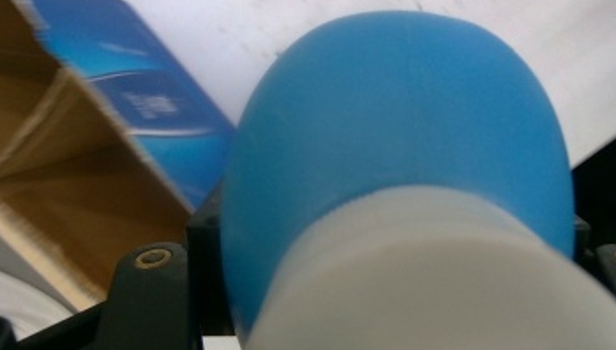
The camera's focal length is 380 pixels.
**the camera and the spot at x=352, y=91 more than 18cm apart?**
no

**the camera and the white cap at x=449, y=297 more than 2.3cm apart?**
yes

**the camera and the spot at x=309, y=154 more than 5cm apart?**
yes

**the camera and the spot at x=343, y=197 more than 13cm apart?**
no

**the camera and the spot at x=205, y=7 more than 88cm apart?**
no

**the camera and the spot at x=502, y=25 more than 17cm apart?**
yes

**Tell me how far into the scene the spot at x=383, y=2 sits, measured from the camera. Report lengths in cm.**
approx. 33.4cm

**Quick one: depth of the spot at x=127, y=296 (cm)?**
approx. 7.5cm

